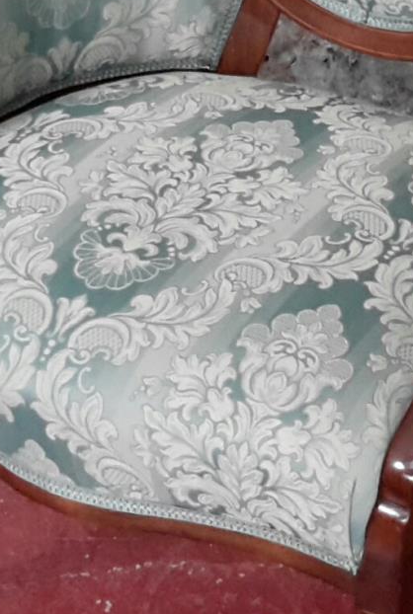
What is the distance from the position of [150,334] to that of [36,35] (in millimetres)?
420

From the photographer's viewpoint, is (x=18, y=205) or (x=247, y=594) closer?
(x=18, y=205)

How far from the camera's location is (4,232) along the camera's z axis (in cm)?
121

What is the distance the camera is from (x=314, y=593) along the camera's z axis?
1.56m

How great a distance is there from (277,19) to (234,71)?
73 mm

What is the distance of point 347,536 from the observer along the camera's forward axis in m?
1.05

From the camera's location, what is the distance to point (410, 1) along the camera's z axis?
1.36 metres

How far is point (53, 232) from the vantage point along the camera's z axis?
3.95 ft

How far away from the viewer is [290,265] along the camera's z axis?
1151 millimetres

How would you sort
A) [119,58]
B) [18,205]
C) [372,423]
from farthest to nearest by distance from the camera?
[119,58] → [18,205] → [372,423]

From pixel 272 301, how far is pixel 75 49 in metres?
0.44

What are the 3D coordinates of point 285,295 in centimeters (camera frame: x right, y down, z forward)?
(6, -1, 112)

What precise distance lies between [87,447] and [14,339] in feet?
0.35

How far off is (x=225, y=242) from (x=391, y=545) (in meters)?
0.29

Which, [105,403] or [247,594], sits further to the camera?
[247,594]

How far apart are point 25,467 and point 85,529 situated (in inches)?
18.8

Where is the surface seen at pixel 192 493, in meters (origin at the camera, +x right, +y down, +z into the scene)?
(-0.01, 0.14, 1.11)

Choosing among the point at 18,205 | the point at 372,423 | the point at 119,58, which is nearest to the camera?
the point at 372,423

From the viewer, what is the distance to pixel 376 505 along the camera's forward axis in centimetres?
104

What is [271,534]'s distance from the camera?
1108 millimetres

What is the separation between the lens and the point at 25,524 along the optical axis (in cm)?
166

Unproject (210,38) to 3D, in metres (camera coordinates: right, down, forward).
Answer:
(0.00, -0.29, 1.48)

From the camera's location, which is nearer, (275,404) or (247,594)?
(275,404)
